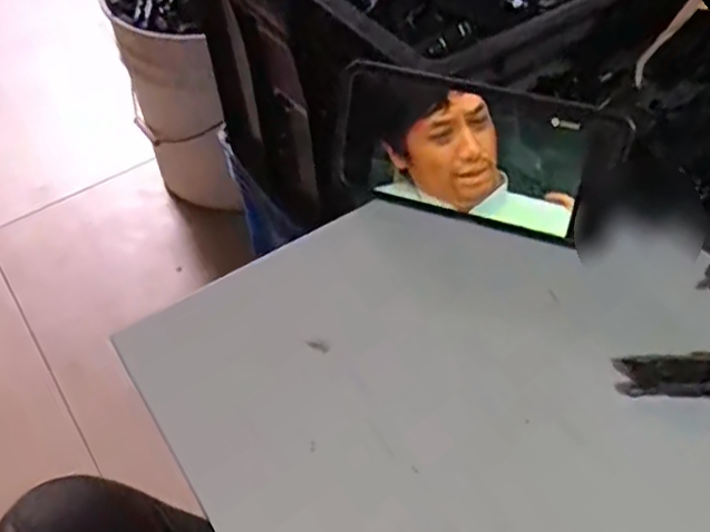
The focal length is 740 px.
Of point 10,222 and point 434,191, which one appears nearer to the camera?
point 434,191

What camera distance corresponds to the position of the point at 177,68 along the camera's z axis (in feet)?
3.381

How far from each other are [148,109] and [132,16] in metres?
0.152

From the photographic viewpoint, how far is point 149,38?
101.2 centimetres

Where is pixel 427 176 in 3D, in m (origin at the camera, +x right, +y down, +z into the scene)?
(0.044, -0.054, 0.443)

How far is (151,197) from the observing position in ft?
4.279

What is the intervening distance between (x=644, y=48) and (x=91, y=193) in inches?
42.36

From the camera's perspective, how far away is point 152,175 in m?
1.276

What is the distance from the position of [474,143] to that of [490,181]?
2.5cm

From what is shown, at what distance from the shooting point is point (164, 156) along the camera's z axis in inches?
45.75

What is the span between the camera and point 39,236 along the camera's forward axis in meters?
1.326

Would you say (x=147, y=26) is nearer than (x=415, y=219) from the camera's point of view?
No

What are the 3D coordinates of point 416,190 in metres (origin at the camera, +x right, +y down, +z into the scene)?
(0.037, -0.046, 0.448)

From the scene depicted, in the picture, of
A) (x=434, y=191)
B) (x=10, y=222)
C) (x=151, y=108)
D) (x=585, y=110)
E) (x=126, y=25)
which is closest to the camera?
(x=585, y=110)

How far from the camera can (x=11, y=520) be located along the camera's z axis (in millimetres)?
472

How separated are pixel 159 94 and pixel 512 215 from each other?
801 mm

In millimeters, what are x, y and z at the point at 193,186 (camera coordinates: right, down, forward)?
(-272, -134, 1239)

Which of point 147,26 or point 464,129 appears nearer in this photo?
point 464,129

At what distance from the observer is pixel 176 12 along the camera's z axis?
1006 millimetres

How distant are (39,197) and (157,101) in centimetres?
36.4

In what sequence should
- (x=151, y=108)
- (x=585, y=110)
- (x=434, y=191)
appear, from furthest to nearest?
1. (x=151, y=108)
2. (x=434, y=191)
3. (x=585, y=110)

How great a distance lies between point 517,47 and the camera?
476 millimetres

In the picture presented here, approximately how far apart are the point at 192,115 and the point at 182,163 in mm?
118
